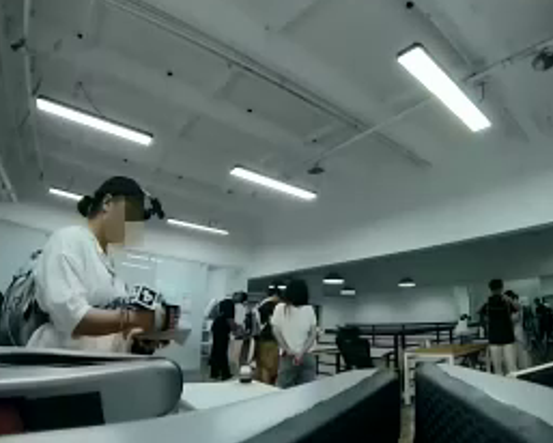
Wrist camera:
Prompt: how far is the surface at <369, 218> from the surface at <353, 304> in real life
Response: Approximately 2.02 meters.

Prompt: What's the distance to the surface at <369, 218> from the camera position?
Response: Estimated at 5.04 meters.

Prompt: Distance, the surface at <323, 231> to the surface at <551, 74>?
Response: Approximately 4.54 meters.

